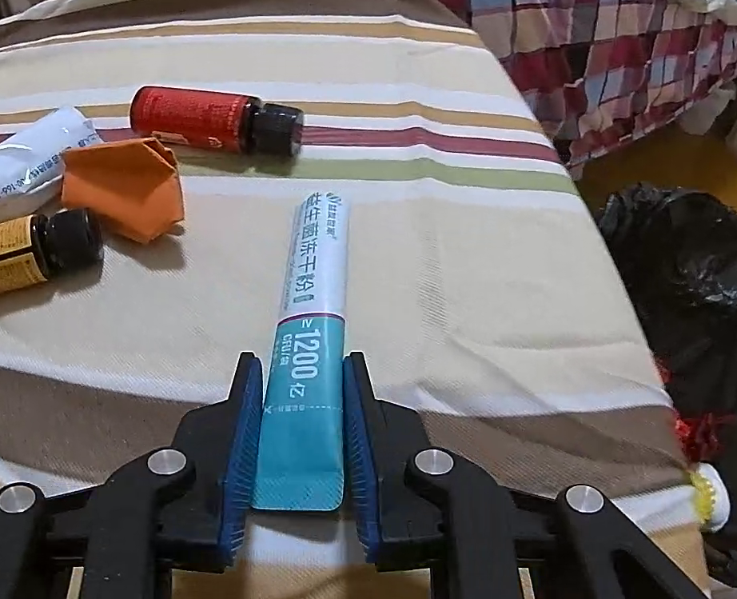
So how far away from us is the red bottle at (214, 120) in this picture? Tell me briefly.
The distance between the lens and the red bottle at (214, 120) is 171 millimetres.
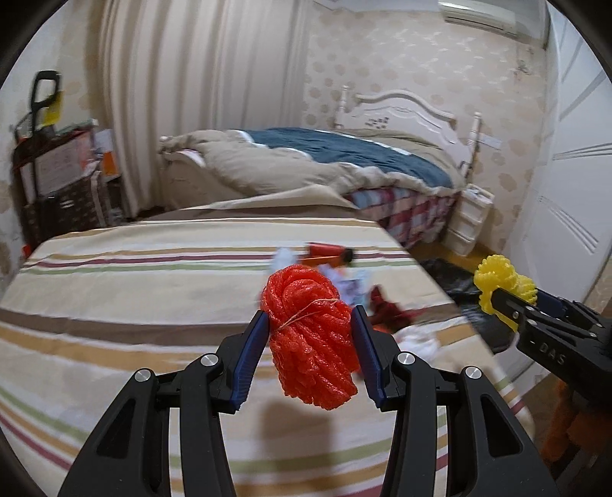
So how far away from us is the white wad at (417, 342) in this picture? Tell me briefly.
The distance between the lens and the white wad at (417, 342) is 191 millimetres.
